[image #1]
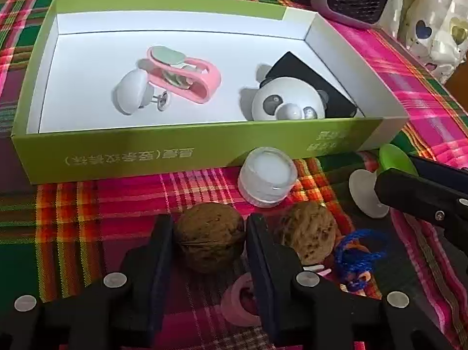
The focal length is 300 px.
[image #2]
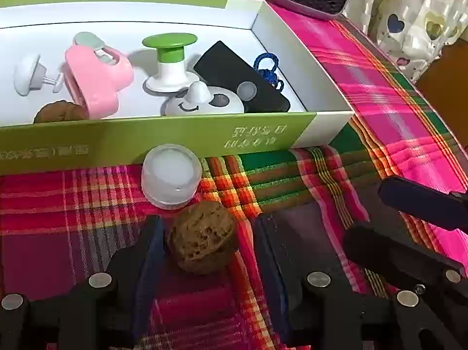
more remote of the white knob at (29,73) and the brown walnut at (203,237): the white knob
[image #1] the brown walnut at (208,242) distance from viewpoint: 107 mm
